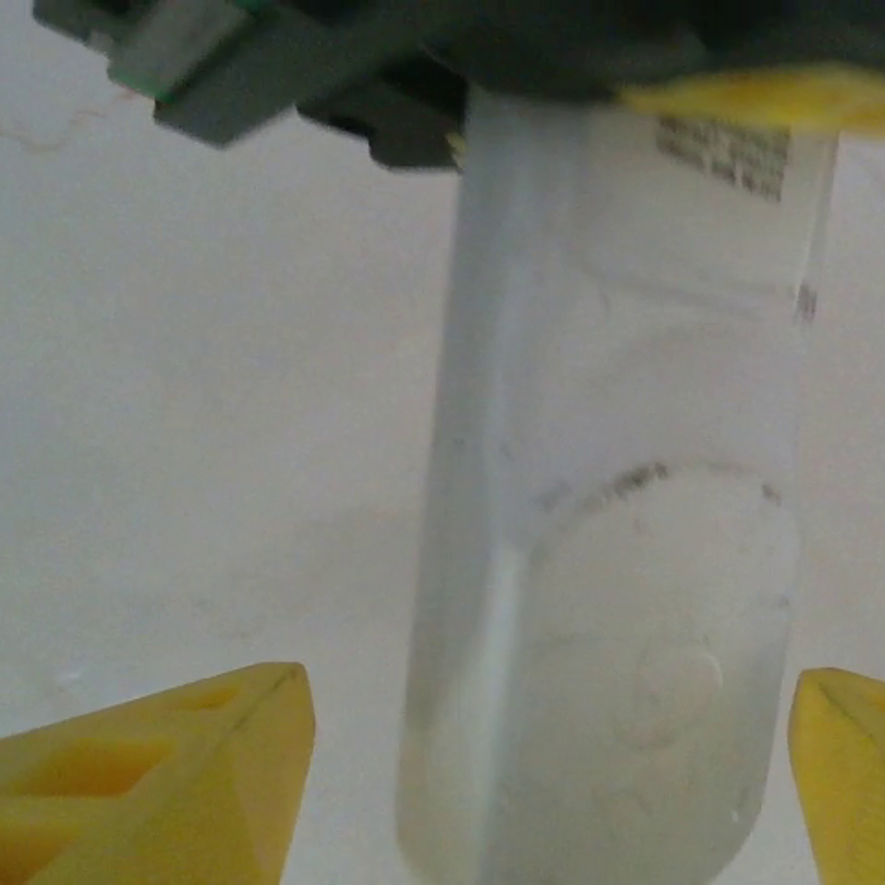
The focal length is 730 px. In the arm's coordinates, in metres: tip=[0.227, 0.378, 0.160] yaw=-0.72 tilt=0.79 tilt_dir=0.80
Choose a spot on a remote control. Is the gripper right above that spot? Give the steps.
Remote control: at (620, 535)
Going straight down, the gripper lands at: (552, 701)
Offset right in the image ≈ 0.006 m
Offset up in the image ≈ 0.019 m
Image right, in the arm's axes = (cos(yaw), sin(yaw)) = (cos(-0.72), sin(-0.72)) = (0.752, -0.659)
Image up, in the arm's axes = (-sin(yaw), cos(yaw)) = (0.659, 0.752)
Move = offset right × image right + offset up × image up = 0.006 × (0.752, -0.659) + 0.019 × (0.659, 0.752) = (0.017, 0.010) m
Target = tip + move = (0.227, 0.378) + (0.017, 0.010) = (0.244, 0.388) m
Distance to move = √(0.017² + 0.010²) = 0.01972 m
Lined up (within 0.02 m)? 0.01972 < 0.02, so yes
